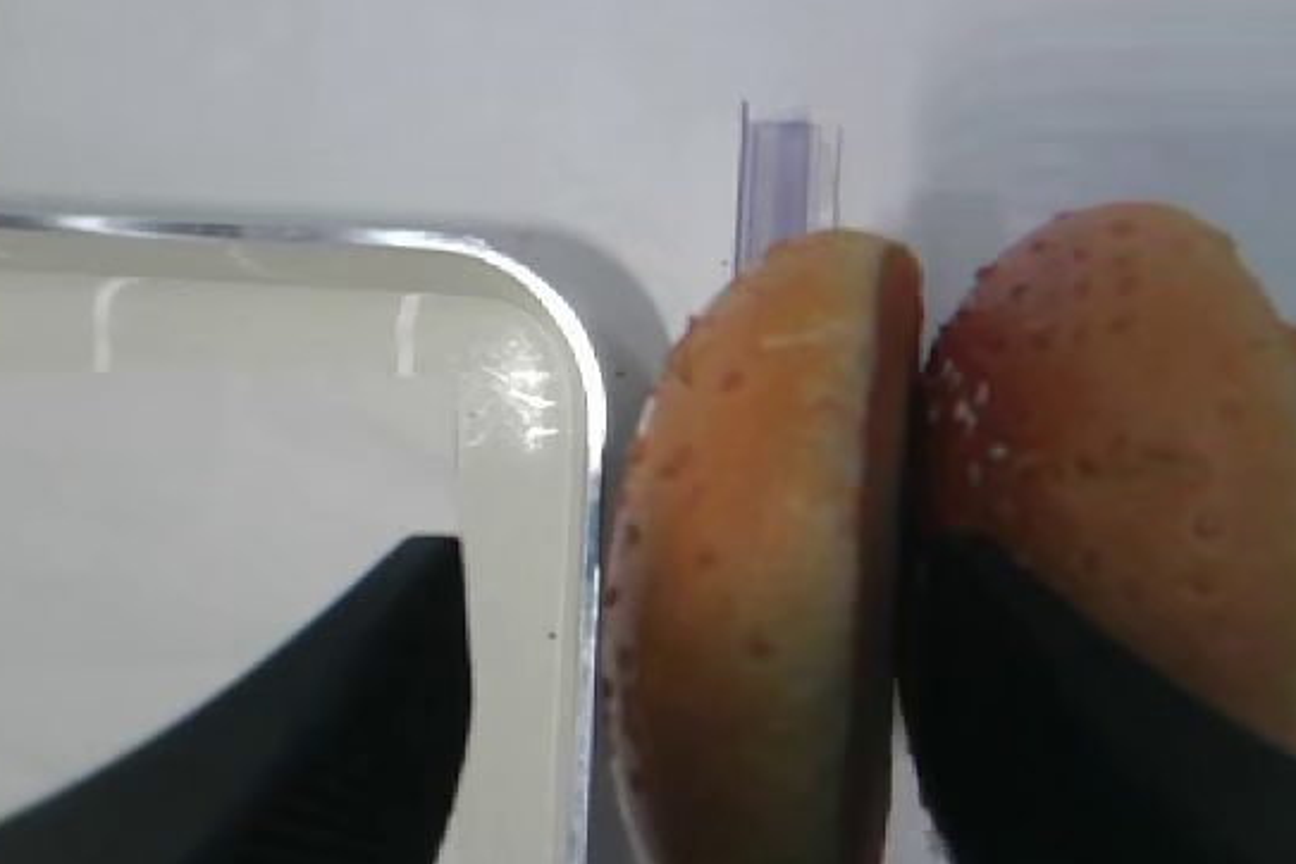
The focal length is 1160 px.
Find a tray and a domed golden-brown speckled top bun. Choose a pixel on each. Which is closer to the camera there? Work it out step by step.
Tray: pixel (196, 421), depth ≈ 22.1 cm
Domed golden-brown speckled top bun: pixel (748, 679), depth ≈ 9.7 cm
Depths: 9.7 < 22.1
Closer: domed golden-brown speckled top bun
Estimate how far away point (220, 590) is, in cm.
22.2
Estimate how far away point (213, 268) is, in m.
0.210
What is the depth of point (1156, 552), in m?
0.109
